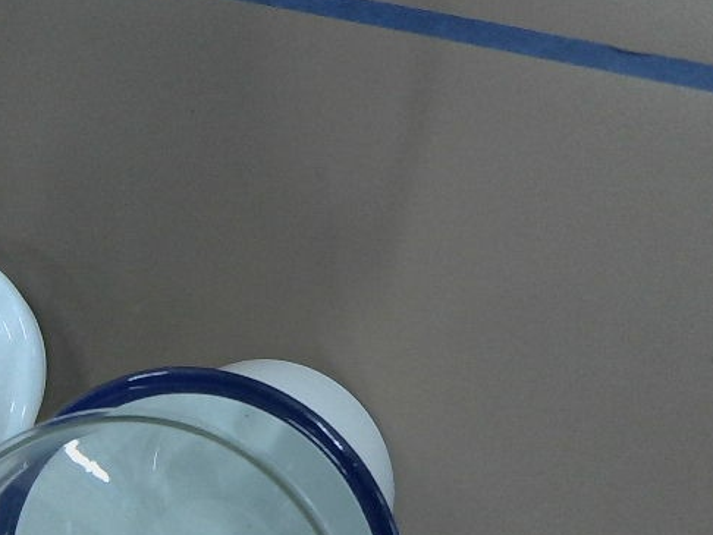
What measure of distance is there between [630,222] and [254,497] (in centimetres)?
17.1

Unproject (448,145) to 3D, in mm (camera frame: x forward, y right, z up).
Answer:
(267, 35, 47)

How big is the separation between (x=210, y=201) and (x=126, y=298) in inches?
2.07

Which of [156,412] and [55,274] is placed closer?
[156,412]

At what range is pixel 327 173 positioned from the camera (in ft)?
0.89

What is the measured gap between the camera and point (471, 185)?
265 mm

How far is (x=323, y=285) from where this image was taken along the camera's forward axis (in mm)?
268

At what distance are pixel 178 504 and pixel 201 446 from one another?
0.02m

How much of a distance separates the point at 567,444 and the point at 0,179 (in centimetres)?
25.2

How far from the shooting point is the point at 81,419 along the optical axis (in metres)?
0.17

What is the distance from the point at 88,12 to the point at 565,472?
26.4cm

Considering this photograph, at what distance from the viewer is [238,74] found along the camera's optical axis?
275 mm

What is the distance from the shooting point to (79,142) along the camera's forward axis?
0.915ft

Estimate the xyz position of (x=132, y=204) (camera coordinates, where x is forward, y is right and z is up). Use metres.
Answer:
(0.276, -0.092, 0.026)

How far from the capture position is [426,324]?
264 millimetres

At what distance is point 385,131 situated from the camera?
0.882ft

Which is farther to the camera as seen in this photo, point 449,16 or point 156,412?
point 449,16

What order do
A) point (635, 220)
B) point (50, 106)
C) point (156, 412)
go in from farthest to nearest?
point (50, 106) → point (635, 220) → point (156, 412)

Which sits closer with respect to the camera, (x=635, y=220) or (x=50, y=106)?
(x=635, y=220)

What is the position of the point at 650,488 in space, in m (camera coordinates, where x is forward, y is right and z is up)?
(0.255, 0.108, -0.081)

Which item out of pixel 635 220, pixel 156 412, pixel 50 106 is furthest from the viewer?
pixel 50 106

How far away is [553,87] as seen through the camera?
26.5 cm
